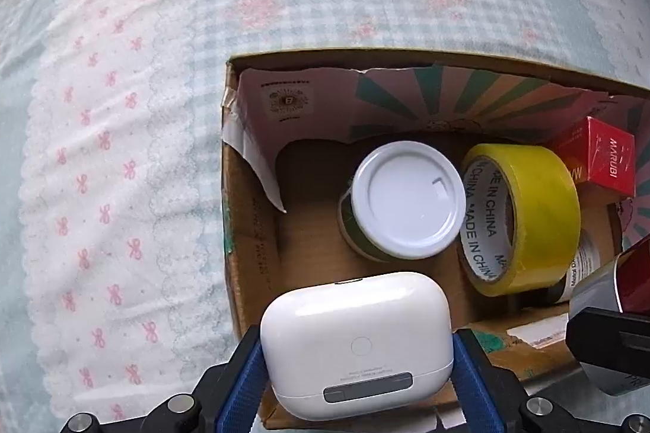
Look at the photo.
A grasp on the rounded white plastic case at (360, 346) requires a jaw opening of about 5.5 cm.
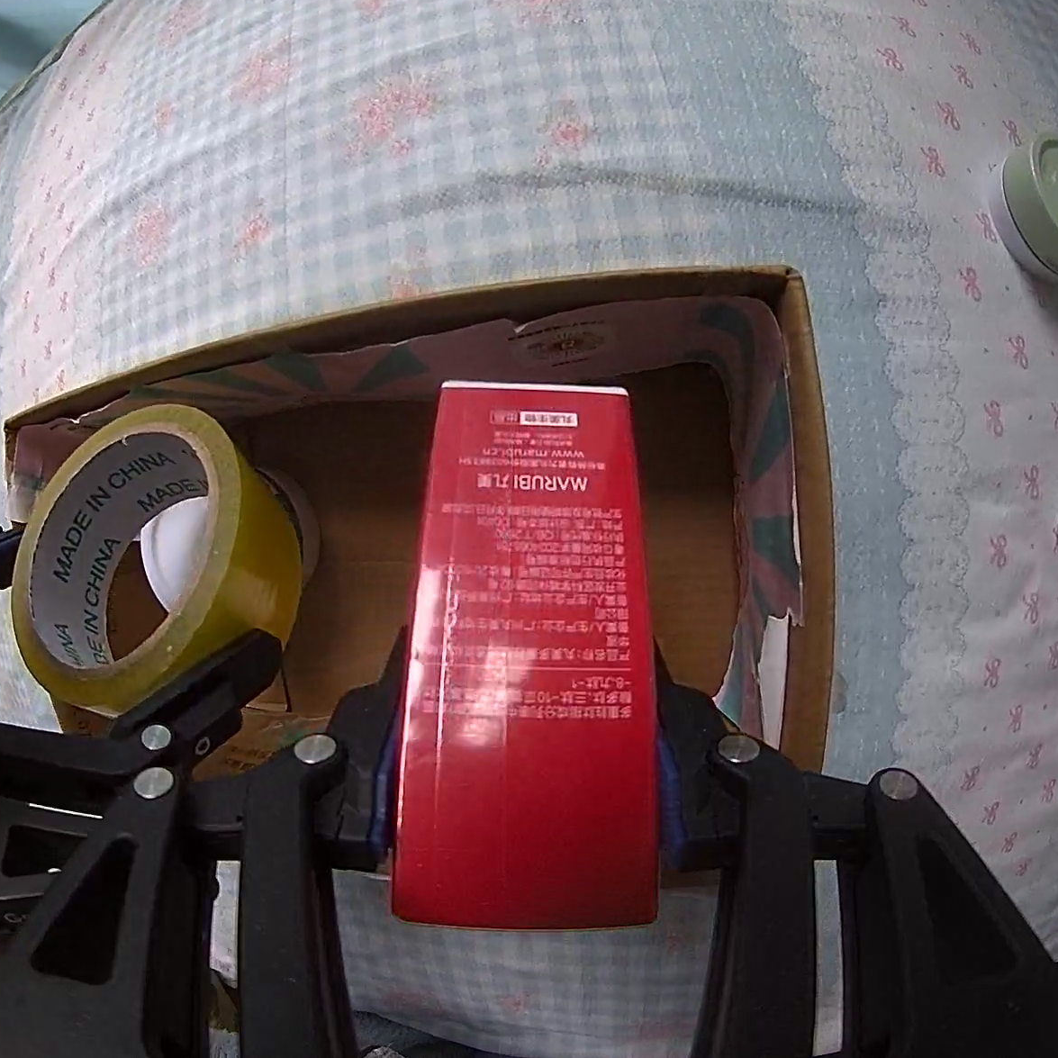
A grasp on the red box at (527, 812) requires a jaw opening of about 4.0 cm.
